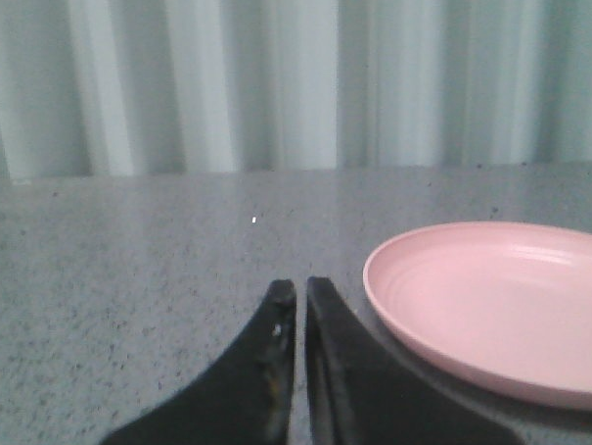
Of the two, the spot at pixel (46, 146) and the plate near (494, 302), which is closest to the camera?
The plate near (494, 302)
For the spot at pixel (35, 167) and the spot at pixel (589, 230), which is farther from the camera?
The spot at pixel (35, 167)
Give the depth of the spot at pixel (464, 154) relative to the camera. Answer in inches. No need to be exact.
28 in
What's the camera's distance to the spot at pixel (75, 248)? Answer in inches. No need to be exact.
17 in
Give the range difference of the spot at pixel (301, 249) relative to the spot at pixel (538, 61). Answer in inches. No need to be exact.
-8 in
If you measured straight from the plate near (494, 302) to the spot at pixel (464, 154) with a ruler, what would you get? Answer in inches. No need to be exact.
17 in
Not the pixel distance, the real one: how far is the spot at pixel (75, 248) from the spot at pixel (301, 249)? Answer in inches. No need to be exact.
8 in
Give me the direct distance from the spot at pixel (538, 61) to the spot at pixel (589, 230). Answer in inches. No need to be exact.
12 in
